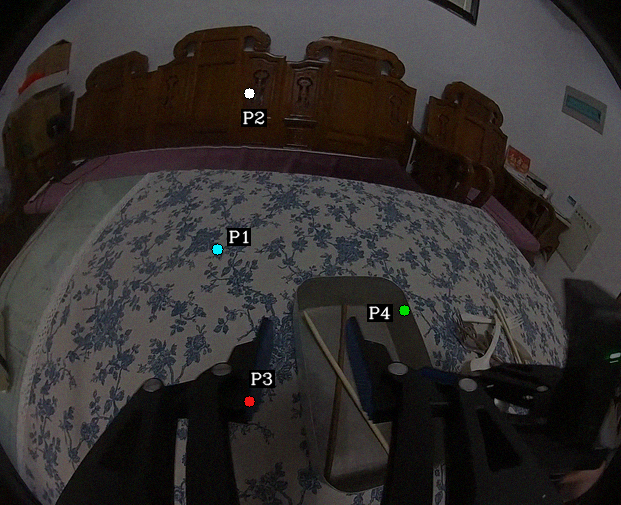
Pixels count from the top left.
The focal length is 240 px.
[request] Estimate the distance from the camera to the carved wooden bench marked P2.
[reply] 92.4 centimetres.
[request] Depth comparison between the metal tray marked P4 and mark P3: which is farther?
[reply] The metal tray marked P4.
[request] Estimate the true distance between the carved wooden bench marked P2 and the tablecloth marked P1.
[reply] 101.6 centimetres.
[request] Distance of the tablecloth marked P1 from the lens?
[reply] 33.9 centimetres.
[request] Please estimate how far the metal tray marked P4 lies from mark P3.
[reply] 22.0 centimetres.
